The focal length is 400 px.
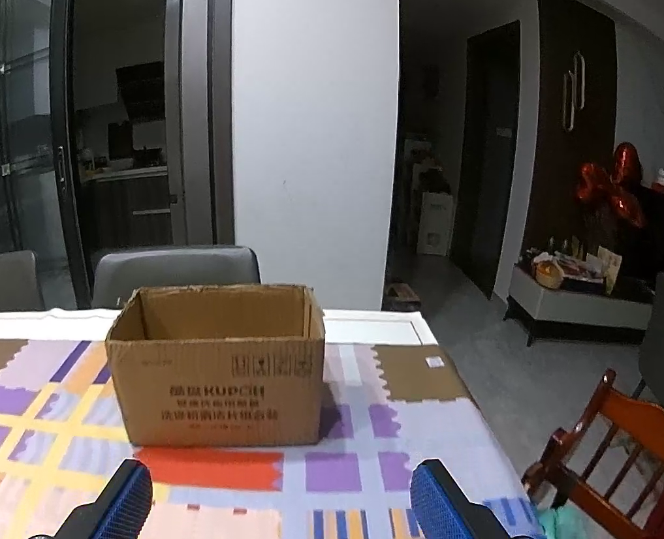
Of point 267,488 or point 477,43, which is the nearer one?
point 267,488

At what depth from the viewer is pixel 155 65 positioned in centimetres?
302.1

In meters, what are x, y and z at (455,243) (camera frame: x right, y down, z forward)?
(1.140, -0.269, 3.624)

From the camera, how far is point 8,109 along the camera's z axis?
1.312m

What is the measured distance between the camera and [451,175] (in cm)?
364.0

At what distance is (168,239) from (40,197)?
194.6 centimetres

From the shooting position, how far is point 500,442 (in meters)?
1.464

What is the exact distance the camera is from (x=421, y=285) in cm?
304.2

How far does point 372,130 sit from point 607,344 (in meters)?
2.303

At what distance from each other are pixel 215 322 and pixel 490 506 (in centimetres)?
42.4

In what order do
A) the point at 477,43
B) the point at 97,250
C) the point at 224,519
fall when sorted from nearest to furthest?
the point at 224,519 < the point at 477,43 < the point at 97,250

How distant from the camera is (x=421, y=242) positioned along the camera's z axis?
3.742 meters

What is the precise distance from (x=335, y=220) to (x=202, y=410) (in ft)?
3.953

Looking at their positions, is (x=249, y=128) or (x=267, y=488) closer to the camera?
(x=267, y=488)

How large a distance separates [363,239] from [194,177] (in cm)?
74.3

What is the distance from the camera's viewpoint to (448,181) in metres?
3.704

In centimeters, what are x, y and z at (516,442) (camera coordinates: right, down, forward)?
(80.9, 68.4, 146.9)

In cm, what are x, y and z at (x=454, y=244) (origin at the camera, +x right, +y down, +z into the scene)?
(114.1, -26.4, 365.1)

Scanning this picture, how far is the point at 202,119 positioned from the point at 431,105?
120.01 inches

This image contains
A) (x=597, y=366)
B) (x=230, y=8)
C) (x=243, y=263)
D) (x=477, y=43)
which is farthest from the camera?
(x=477, y=43)

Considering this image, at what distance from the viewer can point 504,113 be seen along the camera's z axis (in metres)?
2.705

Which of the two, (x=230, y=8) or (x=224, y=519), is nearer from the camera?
(x=224, y=519)

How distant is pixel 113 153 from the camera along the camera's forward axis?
3474 mm
